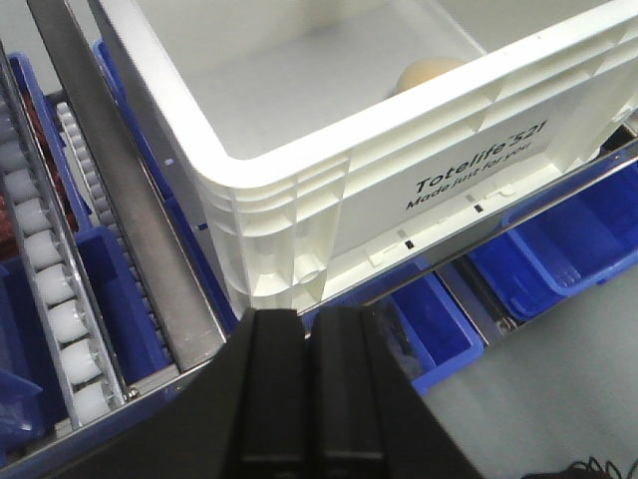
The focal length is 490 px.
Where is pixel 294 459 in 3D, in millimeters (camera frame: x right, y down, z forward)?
(-2, 35, 72)

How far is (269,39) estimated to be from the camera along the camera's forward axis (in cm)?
52.1

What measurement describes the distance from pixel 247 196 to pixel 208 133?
3.3 centimetres

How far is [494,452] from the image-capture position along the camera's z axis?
3.425 ft

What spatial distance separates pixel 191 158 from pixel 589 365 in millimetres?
1165

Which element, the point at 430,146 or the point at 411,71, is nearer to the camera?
the point at 430,146

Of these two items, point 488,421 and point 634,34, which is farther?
point 488,421

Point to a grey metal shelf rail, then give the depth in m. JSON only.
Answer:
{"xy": [121, 191], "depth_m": 0.407}

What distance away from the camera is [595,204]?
0.990 m

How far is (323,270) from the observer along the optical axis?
323mm

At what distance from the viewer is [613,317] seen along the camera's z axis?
1119mm

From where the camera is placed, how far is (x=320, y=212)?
251 mm

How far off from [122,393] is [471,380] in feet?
3.040

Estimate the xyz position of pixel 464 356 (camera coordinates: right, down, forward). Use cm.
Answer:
(24.4, 21.7, 76.6)

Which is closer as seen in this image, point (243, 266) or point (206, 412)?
point (206, 412)

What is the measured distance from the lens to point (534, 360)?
110.5 centimetres

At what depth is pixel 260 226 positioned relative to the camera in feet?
0.785

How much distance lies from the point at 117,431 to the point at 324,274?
0.630 feet
